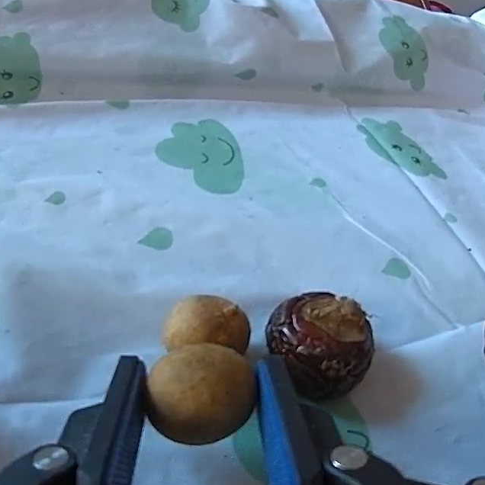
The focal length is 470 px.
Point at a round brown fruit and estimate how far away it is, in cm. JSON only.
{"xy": [202, 390], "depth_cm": 10.5}
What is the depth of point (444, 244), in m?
0.204
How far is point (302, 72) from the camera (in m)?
0.289
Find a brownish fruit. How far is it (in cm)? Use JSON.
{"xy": [320, 335], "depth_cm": 14.1}
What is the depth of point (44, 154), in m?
0.220
